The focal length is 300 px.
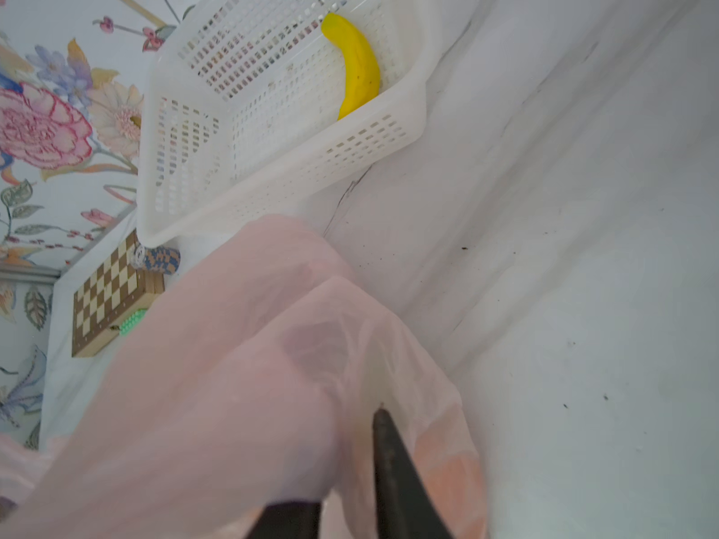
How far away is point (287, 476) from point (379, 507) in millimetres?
22

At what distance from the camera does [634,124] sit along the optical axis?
0.216 metres

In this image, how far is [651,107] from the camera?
21.3cm

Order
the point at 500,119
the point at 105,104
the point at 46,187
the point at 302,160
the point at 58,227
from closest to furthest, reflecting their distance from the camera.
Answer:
the point at 302,160, the point at 500,119, the point at 105,104, the point at 46,187, the point at 58,227

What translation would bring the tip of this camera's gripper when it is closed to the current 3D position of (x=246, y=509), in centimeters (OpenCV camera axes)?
(-2.4, 0.7, -2.2)

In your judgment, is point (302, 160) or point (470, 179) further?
point (470, 179)

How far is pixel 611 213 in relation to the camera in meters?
0.215

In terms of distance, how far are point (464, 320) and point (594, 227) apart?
10.8 cm

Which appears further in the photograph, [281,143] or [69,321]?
[69,321]

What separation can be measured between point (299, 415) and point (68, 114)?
0.599 meters

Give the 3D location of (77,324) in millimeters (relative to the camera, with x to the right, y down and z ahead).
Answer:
(-513, 93, 527)

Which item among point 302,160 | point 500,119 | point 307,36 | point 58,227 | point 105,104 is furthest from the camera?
point 58,227

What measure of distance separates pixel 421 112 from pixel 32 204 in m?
0.739

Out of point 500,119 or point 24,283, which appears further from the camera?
point 24,283

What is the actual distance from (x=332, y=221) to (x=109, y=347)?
48.7 cm

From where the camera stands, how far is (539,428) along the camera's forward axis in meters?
0.216

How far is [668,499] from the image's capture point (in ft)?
0.603

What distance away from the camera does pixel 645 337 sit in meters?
0.198

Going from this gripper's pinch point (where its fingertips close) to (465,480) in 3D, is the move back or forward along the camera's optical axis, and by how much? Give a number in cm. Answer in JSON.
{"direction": "forward", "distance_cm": 12.1}

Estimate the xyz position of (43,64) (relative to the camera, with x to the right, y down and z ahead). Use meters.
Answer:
(-0.414, -0.249, 0.365)

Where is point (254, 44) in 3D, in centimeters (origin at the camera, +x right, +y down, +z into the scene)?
(-13.6, -27.1, 37.4)

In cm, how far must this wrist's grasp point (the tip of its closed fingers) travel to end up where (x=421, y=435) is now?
13.6

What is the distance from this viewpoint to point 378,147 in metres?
0.267

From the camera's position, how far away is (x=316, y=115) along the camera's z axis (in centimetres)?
35.6

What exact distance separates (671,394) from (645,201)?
11.3cm

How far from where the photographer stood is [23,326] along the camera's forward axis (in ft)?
2.198

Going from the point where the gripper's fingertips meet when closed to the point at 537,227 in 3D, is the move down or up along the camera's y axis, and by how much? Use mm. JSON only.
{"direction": "up", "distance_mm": 77}
